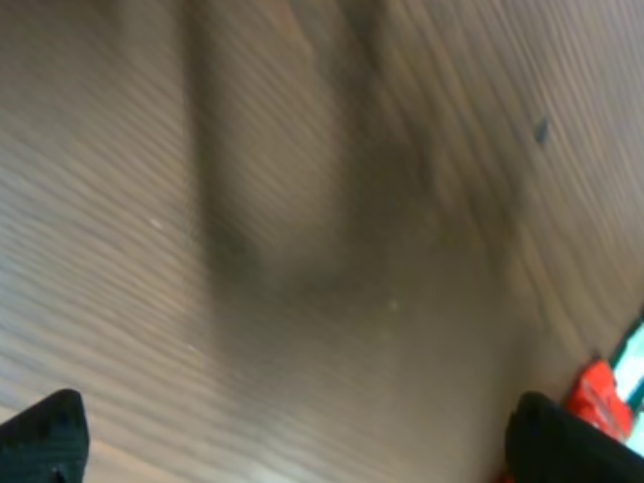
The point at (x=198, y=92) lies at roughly 18.6 cm from the camera.
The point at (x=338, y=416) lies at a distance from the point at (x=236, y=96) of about 18.9 cm.
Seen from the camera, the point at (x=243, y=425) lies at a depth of 26.1 cm.
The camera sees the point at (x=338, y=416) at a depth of 30.3 cm.
